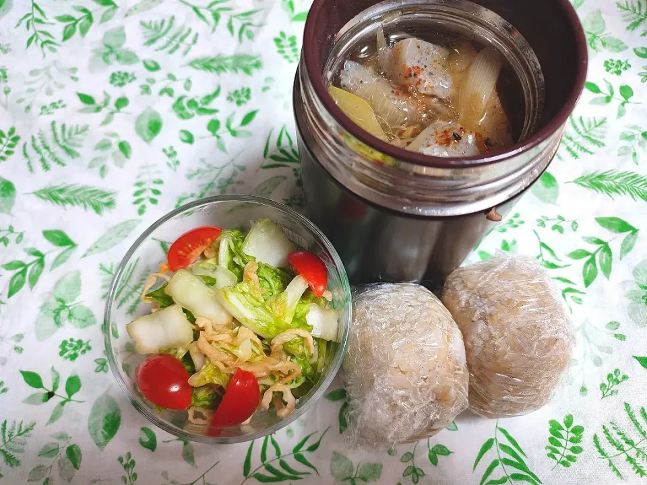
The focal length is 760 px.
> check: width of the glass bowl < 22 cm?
yes
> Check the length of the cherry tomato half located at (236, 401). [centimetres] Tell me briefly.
About 3 cm.
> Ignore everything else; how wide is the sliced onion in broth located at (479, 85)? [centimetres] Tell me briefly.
About 1 cm across.
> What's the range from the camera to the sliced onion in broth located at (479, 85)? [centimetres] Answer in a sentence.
It's 28 cm away.
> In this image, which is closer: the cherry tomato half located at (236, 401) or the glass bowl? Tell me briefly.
Should be the cherry tomato half.
